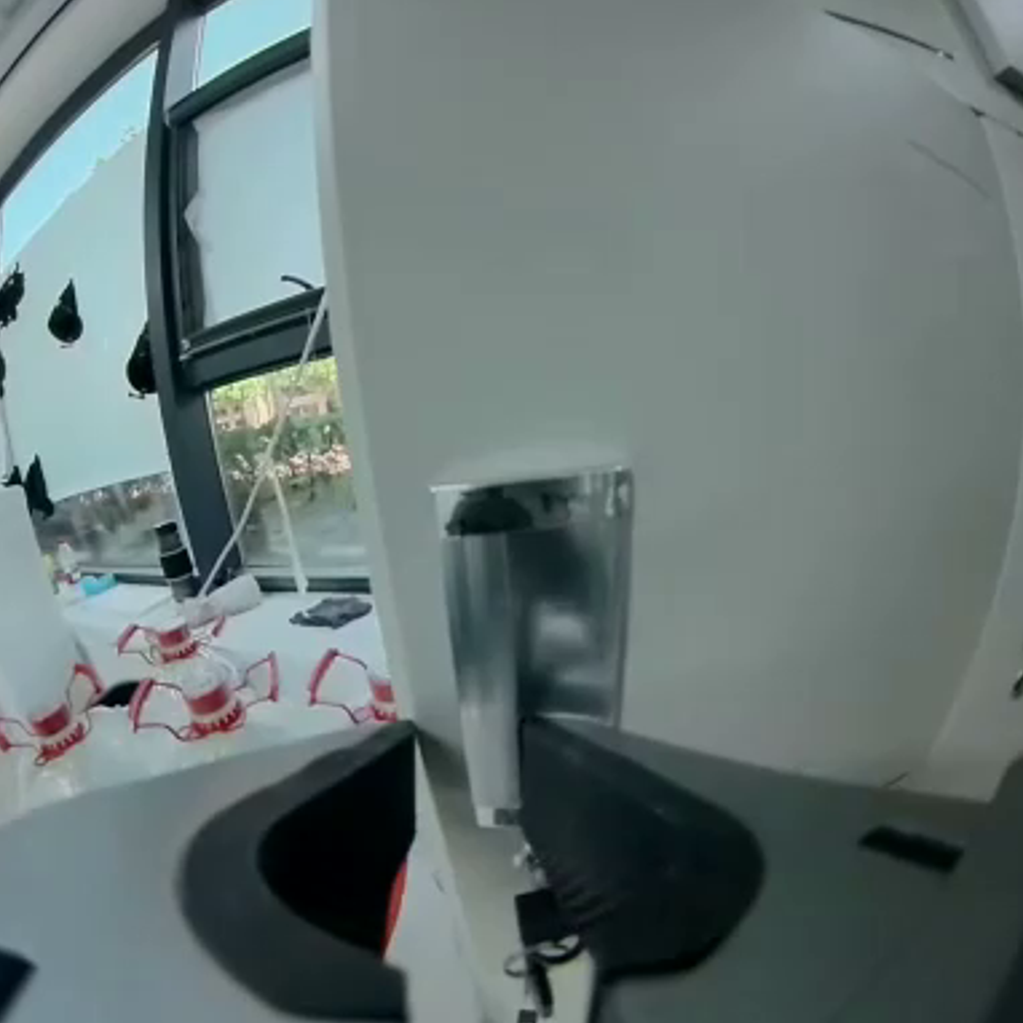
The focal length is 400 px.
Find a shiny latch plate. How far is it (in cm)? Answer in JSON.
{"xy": [542, 598], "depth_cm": 9.3}
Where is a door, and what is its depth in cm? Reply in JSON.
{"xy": [729, 330], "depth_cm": 8.3}
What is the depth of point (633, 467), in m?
0.091
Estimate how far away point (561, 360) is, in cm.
8.7
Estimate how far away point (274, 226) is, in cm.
83.9
